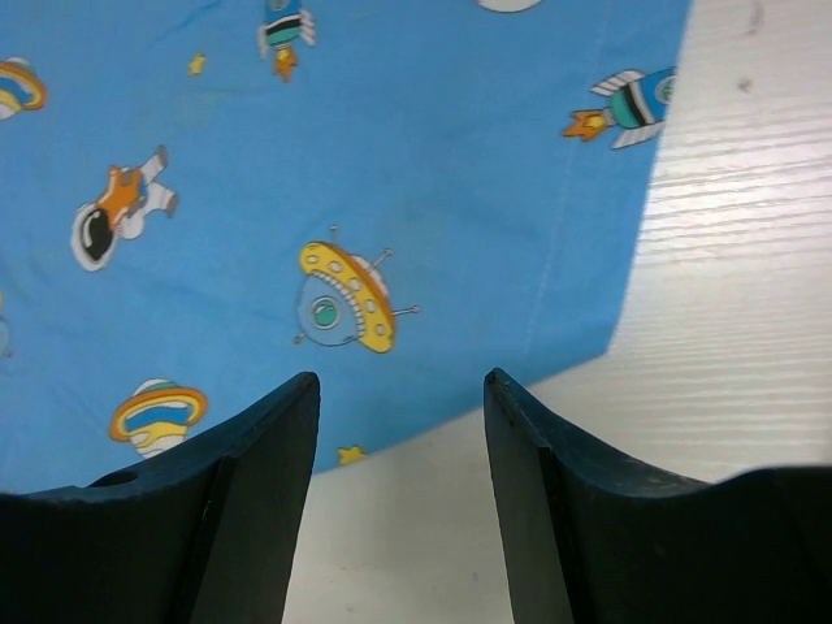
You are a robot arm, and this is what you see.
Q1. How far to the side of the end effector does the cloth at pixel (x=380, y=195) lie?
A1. Left: 0.010m.

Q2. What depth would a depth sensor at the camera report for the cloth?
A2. 0.210m.

